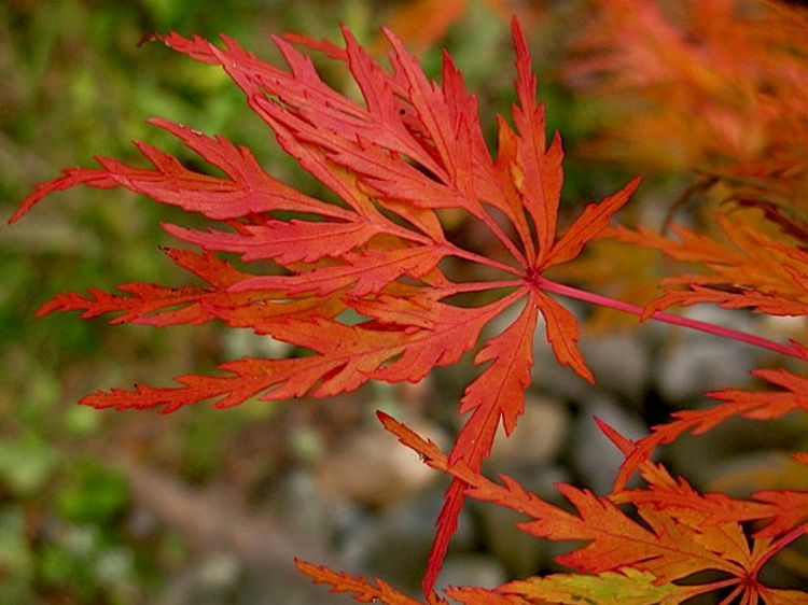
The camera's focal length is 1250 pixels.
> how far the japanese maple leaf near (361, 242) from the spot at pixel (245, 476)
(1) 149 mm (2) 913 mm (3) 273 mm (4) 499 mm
3
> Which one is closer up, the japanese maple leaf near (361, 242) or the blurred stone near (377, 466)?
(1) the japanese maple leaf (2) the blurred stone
1
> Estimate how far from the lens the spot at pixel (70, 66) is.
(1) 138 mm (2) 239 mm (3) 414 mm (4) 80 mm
3
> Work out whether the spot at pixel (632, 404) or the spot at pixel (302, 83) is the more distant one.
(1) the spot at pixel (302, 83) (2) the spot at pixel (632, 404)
2
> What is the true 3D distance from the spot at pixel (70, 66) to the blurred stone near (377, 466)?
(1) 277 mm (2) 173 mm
2
